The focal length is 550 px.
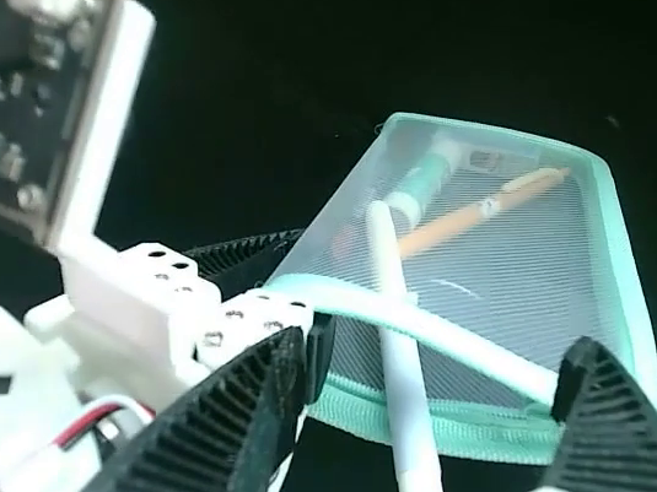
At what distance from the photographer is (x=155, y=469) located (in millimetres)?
86

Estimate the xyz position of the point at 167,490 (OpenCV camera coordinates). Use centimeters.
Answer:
(-2.4, 3.7, 8.4)

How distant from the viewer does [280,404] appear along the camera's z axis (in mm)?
119

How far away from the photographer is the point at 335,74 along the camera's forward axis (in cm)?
37.4

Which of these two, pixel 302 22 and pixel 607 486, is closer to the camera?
pixel 607 486

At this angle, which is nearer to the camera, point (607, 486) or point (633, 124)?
point (607, 486)

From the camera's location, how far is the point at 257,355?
0.119m

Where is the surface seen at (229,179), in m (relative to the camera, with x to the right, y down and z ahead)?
(-0.066, -0.044, 0.370)

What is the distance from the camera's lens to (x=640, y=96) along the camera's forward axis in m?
0.332

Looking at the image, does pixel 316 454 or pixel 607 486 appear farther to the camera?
pixel 316 454

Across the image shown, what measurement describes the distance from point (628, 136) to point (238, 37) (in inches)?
10.35

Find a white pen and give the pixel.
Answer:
(399, 380)

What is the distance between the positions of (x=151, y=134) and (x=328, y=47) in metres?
0.136

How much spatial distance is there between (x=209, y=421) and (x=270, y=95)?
0.312m

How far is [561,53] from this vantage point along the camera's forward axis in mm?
349

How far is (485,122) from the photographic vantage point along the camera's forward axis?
34.6 cm

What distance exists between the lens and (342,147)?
0.359 m
